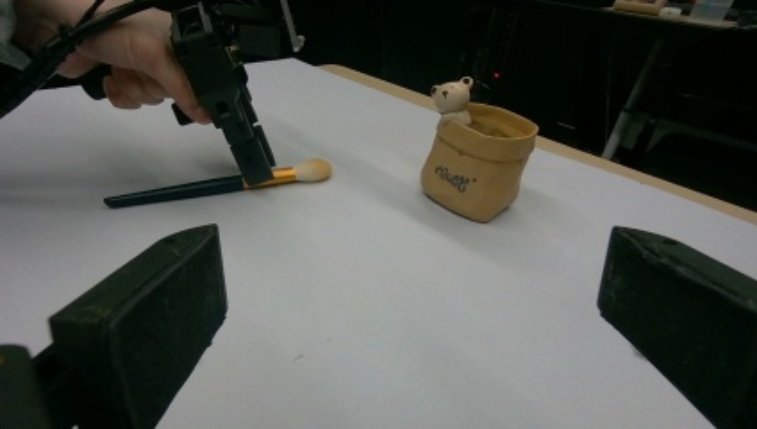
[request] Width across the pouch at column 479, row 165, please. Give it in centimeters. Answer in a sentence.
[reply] The real width of the pouch at column 479, row 165 is roughly 7.3 centimeters.
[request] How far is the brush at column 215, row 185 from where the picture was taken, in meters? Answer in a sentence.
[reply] The camera is separated from the brush at column 215, row 185 by 0.324 meters.
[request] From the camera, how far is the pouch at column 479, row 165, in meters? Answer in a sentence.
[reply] The pouch at column 479, row 165 lies at roughly 0.297 meters from the camera.
